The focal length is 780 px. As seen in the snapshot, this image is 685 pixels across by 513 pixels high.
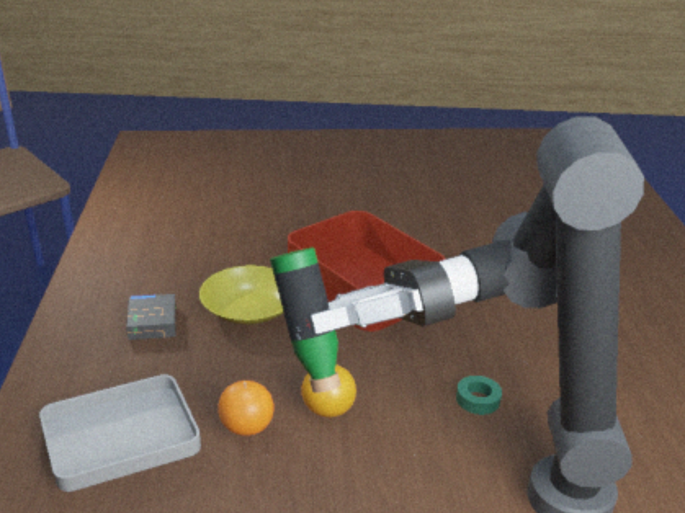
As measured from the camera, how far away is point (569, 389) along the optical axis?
31.78 inches

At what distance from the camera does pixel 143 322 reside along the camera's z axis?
1.144m

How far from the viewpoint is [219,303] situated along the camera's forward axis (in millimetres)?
1228

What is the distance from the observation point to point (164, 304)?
118.7cm

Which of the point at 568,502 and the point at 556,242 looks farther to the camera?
the point at 568,502

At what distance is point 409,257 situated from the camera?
131.5 centimetres

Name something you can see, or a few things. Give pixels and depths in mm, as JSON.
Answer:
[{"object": "bottle", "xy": [299, 309], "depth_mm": 769}, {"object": "bowl", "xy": [242, 294], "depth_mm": 1256}, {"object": "tray", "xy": [118, 432], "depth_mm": 975}]

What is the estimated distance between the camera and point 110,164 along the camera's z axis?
66.20 inches

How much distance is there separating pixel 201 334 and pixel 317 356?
1.434ft

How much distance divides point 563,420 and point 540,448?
0.533 ft

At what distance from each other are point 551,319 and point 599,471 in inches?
16.62

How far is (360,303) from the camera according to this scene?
753 millimetres

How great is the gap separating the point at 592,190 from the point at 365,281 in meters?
0.662

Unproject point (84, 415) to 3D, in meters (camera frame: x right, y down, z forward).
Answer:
(-0.342, 0.211, 0.998)

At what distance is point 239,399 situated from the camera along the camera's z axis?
3.126ft

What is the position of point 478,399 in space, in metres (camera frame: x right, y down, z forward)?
(0.178, 0.189, 1.037)
